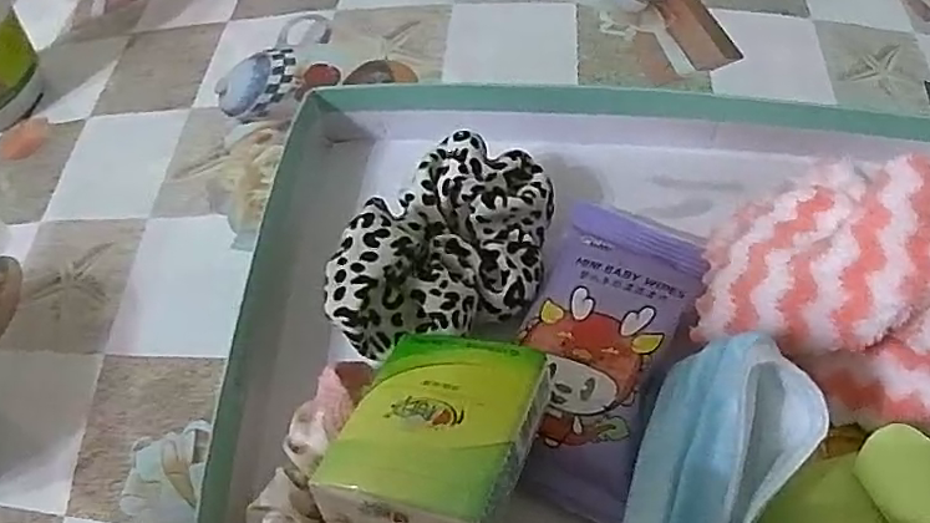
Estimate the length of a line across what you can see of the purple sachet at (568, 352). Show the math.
True span ≈ 4.6 cm
Opposite edges: (520, 334), (652, 383)
Span in the image = √((652 - 520)² + (383 - 334)²) = 141 px
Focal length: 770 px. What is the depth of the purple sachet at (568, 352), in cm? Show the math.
Distance = focal length × true span / span in the image = 770 × 4.6 / 141 = 25.1 cm
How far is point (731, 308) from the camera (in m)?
0.231
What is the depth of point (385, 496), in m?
0.187
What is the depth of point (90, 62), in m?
0.365
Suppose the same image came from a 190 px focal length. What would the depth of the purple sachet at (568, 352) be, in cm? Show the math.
Distance = focal length × true span / span in the image = 190 × 4.6 / 141 = 6.2 cm
